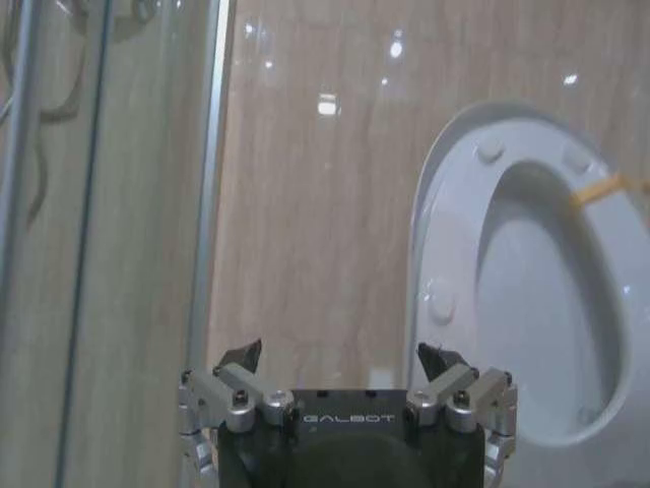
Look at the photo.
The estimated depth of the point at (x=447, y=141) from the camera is 0.536m.
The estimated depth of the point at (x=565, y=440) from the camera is 0.396m.
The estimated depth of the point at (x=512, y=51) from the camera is 0.810m.
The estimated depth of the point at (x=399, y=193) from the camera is 0.791m.
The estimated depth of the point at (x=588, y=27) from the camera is 0.812m.
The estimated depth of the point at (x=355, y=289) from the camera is 0.781m.
